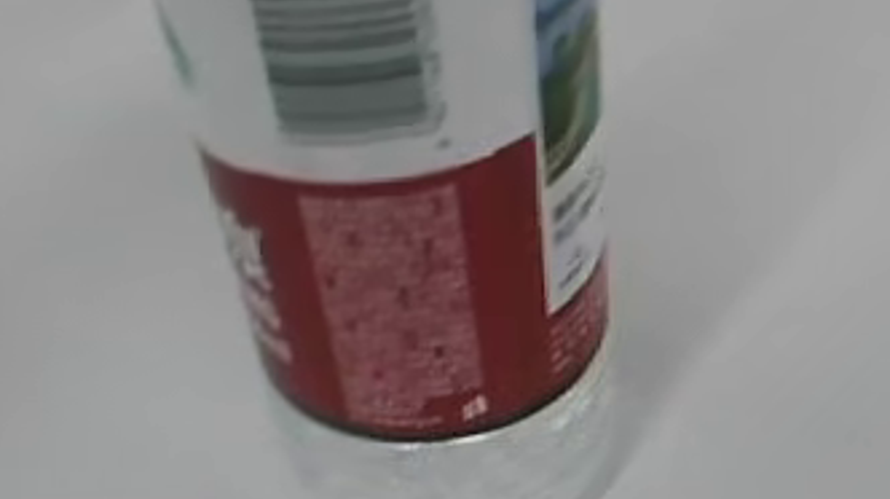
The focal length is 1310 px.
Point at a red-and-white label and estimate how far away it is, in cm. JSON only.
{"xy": [398, 89], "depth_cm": 16.5}
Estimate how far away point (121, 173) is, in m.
0.344
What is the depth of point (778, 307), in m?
0.272
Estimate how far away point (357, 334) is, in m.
0.194
